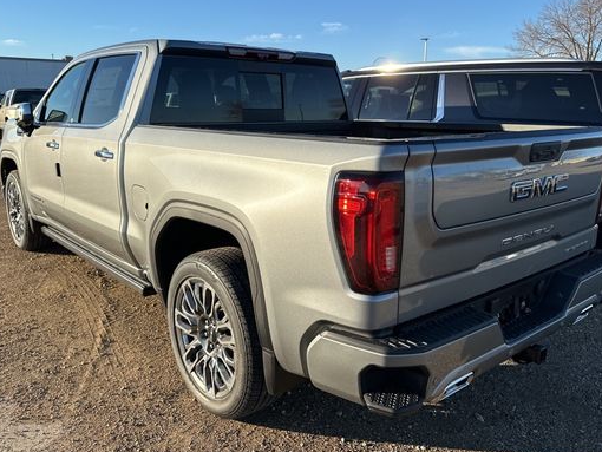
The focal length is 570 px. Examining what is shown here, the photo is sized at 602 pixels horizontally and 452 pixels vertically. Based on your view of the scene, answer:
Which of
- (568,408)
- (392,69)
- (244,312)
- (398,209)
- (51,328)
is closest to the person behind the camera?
(398,209)

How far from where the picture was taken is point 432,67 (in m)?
6.30

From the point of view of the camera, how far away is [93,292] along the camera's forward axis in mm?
4748

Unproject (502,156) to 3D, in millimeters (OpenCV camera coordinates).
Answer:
(860, -298, 2420)

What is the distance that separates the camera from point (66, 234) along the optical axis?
4691 mm

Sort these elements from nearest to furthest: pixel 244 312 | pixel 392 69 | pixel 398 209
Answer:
pixel 398 209, pixel 244 312, pixel 392 69

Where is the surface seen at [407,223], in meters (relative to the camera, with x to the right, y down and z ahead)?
(0.40, -0.01, 2.12)

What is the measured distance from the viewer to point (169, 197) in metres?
3.07

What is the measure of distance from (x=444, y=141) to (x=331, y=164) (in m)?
0.45

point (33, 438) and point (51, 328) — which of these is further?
point (51, 328)

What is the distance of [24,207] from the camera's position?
218 inches

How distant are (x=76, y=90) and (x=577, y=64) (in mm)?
4263

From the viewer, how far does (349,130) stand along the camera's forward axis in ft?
15.8

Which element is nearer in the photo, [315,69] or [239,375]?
[239,375]

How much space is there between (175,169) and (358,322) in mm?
1417

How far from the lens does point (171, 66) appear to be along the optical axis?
3685 millimetres

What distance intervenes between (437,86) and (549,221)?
12.3ft

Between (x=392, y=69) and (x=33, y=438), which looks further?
(x=392, y=69)

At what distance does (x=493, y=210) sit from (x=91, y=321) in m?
3.03

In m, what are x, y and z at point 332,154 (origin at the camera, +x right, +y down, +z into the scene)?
(0.12, -0.28, 2.20)

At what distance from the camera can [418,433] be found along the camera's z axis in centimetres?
295

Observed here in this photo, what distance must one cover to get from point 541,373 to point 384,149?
7.51 ft

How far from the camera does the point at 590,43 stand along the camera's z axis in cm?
4109
